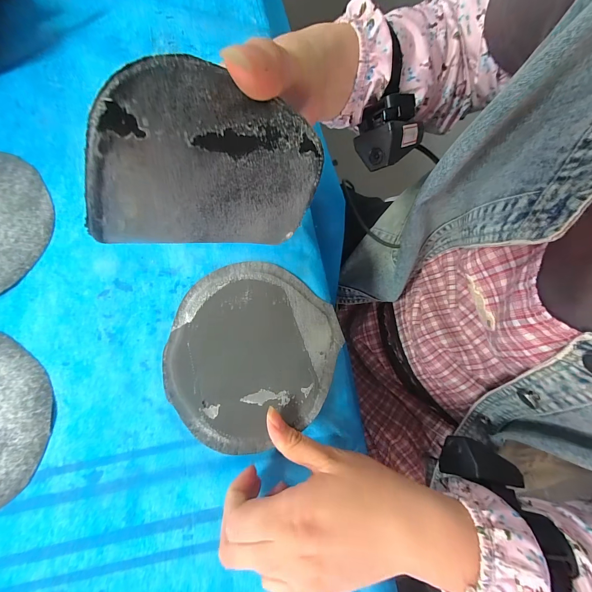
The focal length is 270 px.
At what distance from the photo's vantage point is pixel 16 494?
214mm

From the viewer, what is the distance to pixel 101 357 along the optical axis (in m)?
0.237

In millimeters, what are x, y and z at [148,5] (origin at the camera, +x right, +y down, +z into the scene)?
(-161, -316, 300)

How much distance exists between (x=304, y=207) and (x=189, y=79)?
0.068 meters

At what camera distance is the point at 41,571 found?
208 mm

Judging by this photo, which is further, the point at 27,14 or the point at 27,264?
the point at 27,14

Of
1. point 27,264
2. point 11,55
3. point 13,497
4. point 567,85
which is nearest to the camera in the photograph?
point 567,85

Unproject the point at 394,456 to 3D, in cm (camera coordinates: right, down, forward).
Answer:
(13.2, 21.6, 37.0)

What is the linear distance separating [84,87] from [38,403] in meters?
0.310

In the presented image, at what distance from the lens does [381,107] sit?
0.689 ft

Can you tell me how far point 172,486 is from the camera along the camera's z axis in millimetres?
219

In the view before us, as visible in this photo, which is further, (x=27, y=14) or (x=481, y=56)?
(x=27, y=14)

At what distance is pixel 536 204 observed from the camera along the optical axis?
159mm

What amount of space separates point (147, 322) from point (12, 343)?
11.4 centimetres

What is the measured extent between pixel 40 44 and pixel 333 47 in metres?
0.339

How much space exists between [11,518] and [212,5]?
523 millimetres

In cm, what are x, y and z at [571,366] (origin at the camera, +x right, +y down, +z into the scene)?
(16.2, 4.1, 16.1)

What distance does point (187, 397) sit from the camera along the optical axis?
21.4cm

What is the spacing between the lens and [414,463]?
1.214 feet

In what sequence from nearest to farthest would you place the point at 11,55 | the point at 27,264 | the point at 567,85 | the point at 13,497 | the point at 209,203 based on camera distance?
the point at 209,203, the point at 567,85, the point at 13,497, the point at 27,264, the point at 11,55

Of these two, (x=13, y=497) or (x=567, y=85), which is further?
(x=13, y=497)

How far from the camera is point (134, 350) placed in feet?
0.780

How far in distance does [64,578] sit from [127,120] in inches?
12.50
